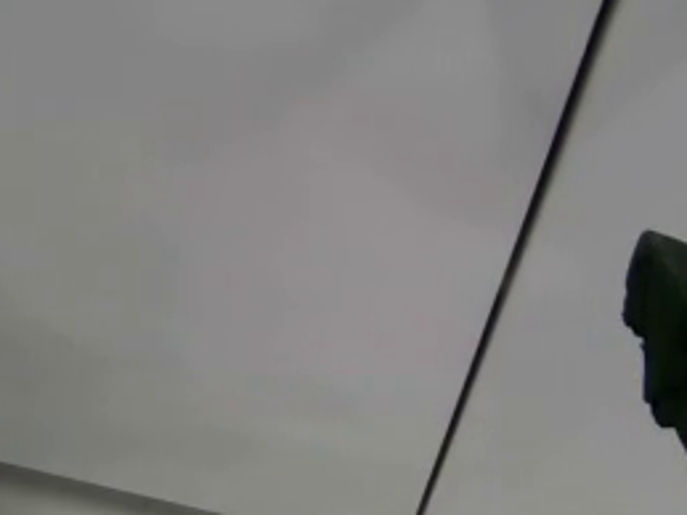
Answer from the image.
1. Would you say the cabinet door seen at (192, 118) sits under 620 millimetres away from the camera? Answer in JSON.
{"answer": true}
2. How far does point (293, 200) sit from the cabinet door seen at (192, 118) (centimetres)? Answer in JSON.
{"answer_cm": 5}
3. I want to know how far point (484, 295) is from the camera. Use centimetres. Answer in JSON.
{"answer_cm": 36}
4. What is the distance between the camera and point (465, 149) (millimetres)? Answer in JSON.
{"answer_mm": 304}
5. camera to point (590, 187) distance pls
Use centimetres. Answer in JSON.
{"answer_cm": 31}
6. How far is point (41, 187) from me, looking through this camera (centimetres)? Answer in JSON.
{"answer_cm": 37}
